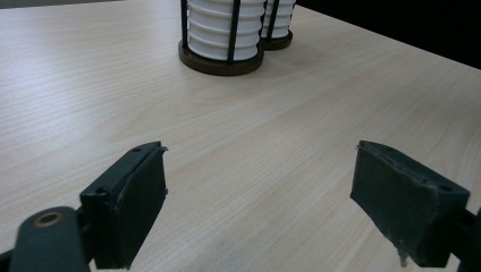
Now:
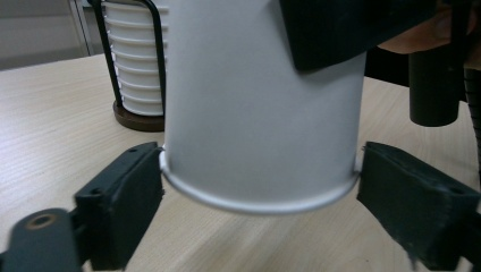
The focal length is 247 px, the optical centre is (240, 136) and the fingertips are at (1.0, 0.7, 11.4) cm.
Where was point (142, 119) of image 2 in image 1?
[206, 61]
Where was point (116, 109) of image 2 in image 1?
[181, 49]
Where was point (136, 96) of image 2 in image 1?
[204, 38]
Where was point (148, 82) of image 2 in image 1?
[218, 24]
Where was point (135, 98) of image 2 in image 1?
[202, 39]
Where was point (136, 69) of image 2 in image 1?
[209, 10]
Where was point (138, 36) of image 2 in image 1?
out of view
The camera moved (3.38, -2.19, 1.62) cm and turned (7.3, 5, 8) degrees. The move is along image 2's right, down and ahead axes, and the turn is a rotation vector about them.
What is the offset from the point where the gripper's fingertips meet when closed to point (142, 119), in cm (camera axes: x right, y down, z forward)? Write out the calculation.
Match in image 1: (206, 61)
Lens distortion: small
Without the rotation = (206, 61) rotated by (-7.3, -5, -8) degrees = (177, 100)
Disparity in x = 177 - 142 = 35 px
Pixels from centre = 177 - 240 = -63 px
Depth = (focal length · move right - pixels from centre · move ahead) / disparity = (247 · 3.38 - (-63) · 1.62) / 35 = (834.86 - (-102.06)) / 35 = 936.92 / 35 = 26.8 cm
Right of the camera = (x - centre x) · depth / focal length = (142 - 240) · 26.8 / 247 = -10.6 cm
Down from the camera = (y - centre y) · depth / focal length = (119 - 136) · 26.8 / 247 = -1.8 cm
From the fingertips = (right, down, depth) - fingertips = (-10.6, -1.8, 26.8) - (1.0, 0.7, 11.4) = (-11.6, -2.5, 15.4) cm
Would closing now pinch that exact spot? no
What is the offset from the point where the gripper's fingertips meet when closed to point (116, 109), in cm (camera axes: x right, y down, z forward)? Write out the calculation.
Match in image 1: (181, 49)
Lens distortion: small
Without the rotation = (181, 49) rotated by (-7.3, -5, -8) degrees = (151, 91)
Disparity in x = 151 - 116 = 35 px
Pixels from centre = 151 - 240 = -89 px
Depth = (focal length · move right - pixels from centre · move ahead) / disparity = (247 · 3.38 - (-89) · 1.62) / 35 = (834.86 - (-144.18)) / 35 = 979.04 / 35 = 28.0 cm
Right of the camera = (x - centre x) · depth / focal length = (116 - 240) · 28.0 / 247 = -14.1 cm
Down from the camera = (y - centre y) · depth / focal length = (109 - 136) · 28.0 / 247 = -3.1 cm
From the fingertips = (right, down, depth) - fingertips = (-14.1, -3.1, 28.0) - (1.0, 0.7, 11.4) = (-15.1, -3.8, 16.6) cm
Would closing now pinch that exact spot? no
